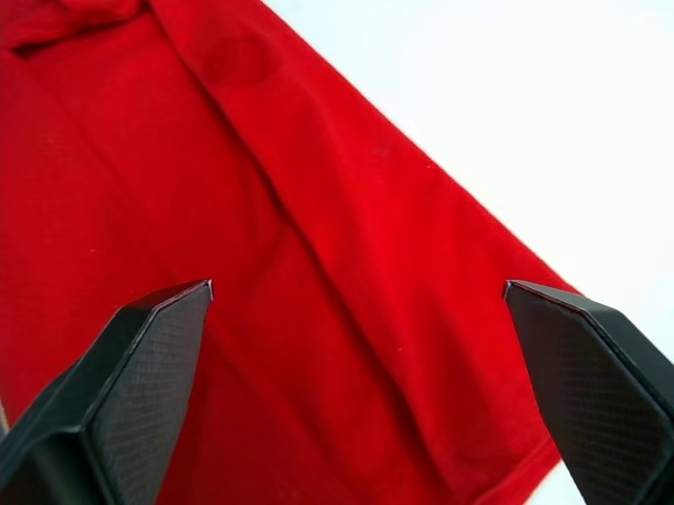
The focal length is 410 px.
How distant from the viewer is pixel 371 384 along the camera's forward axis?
124 mm

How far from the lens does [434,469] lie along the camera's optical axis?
11.2cm

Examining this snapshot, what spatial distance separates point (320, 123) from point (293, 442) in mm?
120

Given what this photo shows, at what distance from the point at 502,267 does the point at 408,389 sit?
56 millimetres

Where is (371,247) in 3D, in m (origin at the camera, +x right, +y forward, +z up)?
(0.011, 0.142, 0.001)

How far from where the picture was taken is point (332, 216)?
5.90 inches

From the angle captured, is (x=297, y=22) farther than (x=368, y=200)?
Yes

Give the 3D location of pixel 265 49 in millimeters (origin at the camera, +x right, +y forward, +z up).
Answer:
(-36, 203, 98)

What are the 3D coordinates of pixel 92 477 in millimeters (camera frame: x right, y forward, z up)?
(-33, 55, -31)

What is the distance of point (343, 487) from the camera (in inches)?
4.30

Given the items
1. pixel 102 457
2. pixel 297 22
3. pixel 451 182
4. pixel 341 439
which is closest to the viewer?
pixel 102 457

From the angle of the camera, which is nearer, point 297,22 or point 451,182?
point 451,182

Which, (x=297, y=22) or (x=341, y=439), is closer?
(x=341, y=439)

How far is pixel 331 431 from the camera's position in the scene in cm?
11.6

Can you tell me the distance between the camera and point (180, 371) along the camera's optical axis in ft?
0.269

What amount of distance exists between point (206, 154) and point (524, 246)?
0.433 feet

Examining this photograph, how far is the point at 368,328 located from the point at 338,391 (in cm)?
2.1

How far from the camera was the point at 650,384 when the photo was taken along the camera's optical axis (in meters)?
0.058

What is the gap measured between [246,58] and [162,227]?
9.9cm

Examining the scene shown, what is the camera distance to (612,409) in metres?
0.063

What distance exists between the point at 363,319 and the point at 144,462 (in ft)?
0.250

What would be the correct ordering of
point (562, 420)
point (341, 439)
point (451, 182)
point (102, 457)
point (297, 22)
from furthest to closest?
point (297, 22) → point (451, 182) → point (341, 439) → point (562, 420) → point (102, 457)

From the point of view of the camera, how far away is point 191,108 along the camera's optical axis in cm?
19.2
